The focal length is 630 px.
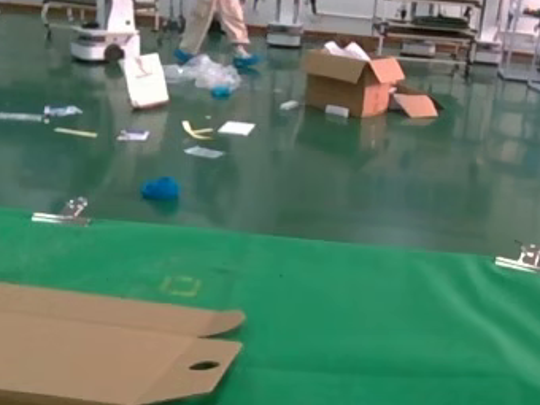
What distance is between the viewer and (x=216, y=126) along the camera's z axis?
395.0 cm

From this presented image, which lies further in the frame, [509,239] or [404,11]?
[404,11]

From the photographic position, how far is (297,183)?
314.3 cm

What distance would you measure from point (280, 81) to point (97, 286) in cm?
460.2

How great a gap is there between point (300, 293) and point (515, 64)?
5905mm

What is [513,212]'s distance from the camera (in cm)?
291.3

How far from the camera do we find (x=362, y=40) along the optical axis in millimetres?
6200

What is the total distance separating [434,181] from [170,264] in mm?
2713

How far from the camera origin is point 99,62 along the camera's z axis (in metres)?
5.261

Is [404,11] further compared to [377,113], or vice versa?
[404,11]

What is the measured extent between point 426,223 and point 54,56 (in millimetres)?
3879

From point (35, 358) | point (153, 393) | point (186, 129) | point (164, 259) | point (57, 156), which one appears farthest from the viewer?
point (186, 129)

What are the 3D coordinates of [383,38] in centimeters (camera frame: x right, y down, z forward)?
(109.8, -158.2, 589.3)

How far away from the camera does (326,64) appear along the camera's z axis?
4.306 meters

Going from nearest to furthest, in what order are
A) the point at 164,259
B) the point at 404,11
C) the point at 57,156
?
the point at 164,259 < the point at 57,156 < the point at 404,11

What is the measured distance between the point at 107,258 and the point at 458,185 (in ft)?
9.031

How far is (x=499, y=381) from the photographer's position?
0.545m

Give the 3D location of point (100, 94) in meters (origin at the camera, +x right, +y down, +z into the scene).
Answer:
(-1.167, -0.755, 4.421)

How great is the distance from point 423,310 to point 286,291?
0.487ft

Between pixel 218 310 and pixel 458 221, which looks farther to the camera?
pixel 458 221

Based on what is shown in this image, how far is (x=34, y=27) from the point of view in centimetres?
641.3

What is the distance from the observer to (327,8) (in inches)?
248.83

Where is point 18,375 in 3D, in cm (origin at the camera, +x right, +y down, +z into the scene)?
(-18.0, 12.4, 46.8)
